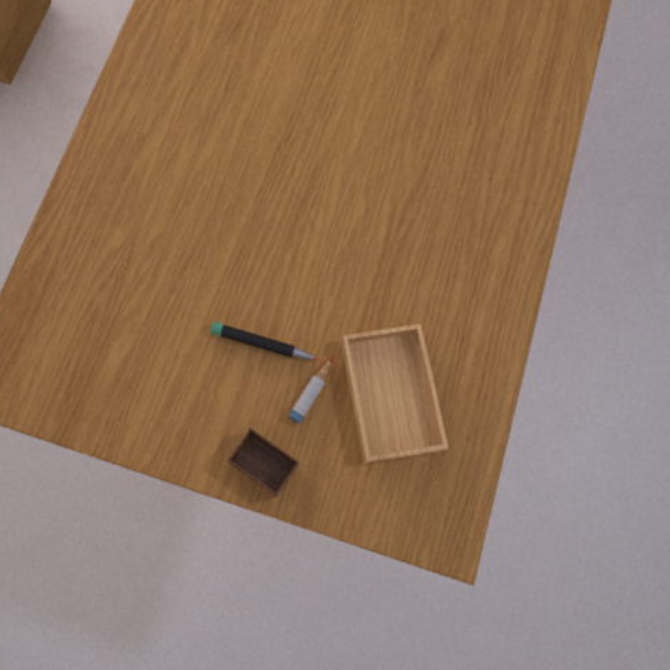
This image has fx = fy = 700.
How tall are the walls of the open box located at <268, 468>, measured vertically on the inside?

3.3 cm

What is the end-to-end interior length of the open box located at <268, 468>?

6.5 cm

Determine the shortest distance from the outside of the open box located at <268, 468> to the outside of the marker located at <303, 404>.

4.0 cm

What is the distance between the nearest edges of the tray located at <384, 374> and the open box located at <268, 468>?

7.8 cm

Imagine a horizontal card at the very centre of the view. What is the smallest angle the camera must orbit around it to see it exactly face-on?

16 degrees

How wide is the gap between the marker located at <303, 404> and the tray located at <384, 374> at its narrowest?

1.3 cm

